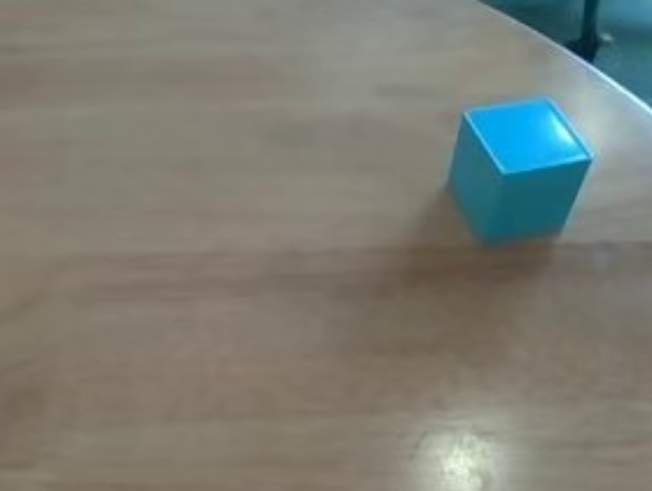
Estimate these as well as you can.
distance from camera to the point at <477, 333> (metres):
0.275
dist the point at <223, 185> to the point at <61, 225> (metres):
0.055
the point at <61, 225> distance to camera (metres):
0.293
